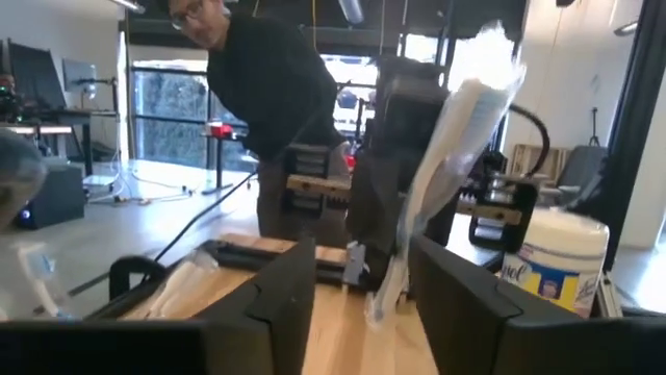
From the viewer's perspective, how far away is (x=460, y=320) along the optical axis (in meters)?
0.07

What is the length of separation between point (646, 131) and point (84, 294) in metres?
2.56

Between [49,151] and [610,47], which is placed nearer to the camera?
[49,151]

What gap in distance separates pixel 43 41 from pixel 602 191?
5353mm

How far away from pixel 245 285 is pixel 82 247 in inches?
125.69

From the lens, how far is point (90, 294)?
6.532 ft

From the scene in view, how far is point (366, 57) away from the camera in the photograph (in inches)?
163.31

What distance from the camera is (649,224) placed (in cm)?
339.3

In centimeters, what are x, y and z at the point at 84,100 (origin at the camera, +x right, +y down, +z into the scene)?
(-276.9, -99.7, 368.6)

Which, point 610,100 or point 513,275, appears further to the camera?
point 610,100

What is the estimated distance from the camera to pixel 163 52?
460.1 centimetres

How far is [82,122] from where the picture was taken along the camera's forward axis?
3.56 m

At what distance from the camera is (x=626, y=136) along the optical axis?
510 mm

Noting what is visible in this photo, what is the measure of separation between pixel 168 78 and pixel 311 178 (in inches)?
205.46

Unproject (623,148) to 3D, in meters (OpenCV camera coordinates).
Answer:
(0.445, -0.065, 0.513)

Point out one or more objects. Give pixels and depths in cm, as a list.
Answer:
- toothbrush (447, 156): 12.6 cm

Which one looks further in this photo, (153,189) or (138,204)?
(153,189)

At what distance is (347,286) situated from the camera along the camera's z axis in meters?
0.64
